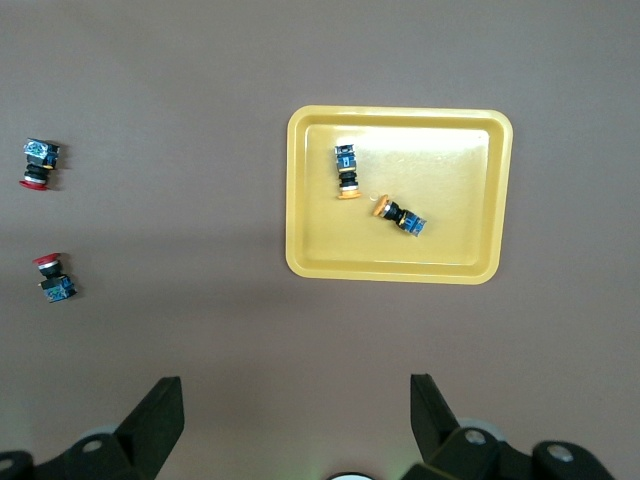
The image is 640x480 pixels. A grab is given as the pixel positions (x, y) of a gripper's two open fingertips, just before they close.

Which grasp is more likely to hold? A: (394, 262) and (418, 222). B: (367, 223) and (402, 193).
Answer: B

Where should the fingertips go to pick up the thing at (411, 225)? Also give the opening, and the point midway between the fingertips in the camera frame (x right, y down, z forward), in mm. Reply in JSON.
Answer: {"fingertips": [[390, 228], [407, 202]], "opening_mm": 49, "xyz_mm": [121, -41, 611]}

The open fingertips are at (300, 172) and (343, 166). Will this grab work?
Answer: No

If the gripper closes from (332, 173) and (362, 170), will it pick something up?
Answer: Yes

